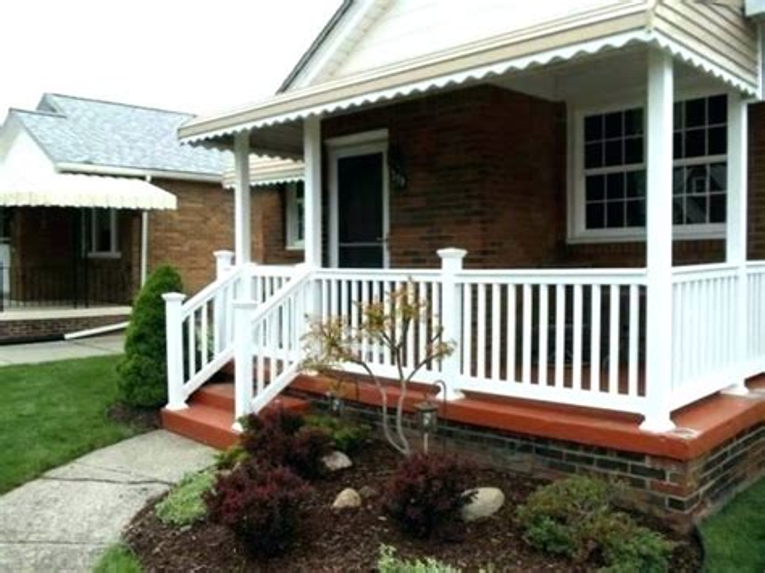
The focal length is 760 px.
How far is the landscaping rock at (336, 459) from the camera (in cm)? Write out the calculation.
Edge pixels: (321, 461), (352, 461)
Physical size: about 23.1 cm
Apparent size = 352 - 321 = 31 px
Depth = focal length * physical size / apparent size = 760 * 23.1 / 31 = 566.3 cm
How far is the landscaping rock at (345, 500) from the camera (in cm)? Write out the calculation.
Edge pixels: (332, 502), (361, 502)
Physical size: about 19.3 cm
Apparent size = 361 - 332 = 29 px
Depth = focal length * physical size / apparent size = 760 * 19.3 / 29 = 505.8 cm
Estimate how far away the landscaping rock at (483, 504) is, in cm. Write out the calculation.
Edge pixels: (463, 505), (503, 504)
Physical size: about 25.8 cm
Apparent size = sqrt((503 - 463)^2 + (505 - 504)^2) = 40 px
Depth = focal length * physical size / apparent size = 760 * 25.8 / 40 = 490.2 cm
